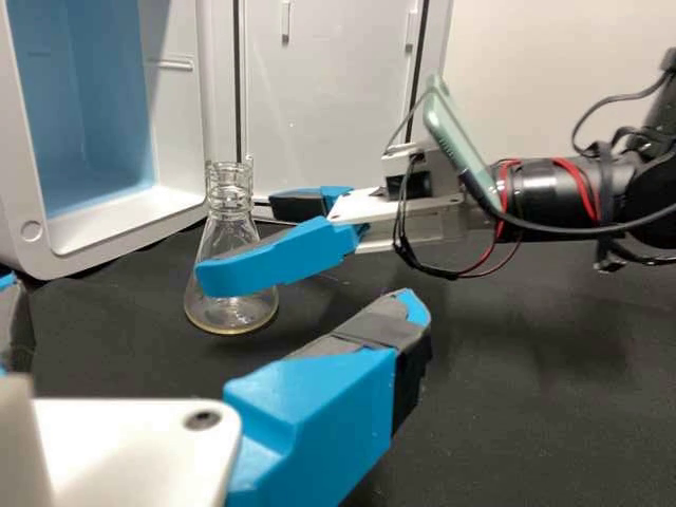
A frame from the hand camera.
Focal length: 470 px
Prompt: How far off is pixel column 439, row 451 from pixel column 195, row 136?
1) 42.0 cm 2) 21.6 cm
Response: 1

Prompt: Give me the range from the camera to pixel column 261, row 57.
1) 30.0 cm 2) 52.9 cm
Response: 2

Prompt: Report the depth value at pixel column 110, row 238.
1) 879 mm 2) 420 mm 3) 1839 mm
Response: 2

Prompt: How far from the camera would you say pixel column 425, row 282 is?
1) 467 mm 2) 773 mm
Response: 1

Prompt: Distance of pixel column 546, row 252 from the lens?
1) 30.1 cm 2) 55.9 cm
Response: 2

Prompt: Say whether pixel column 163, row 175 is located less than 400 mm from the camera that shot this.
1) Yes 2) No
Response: 2

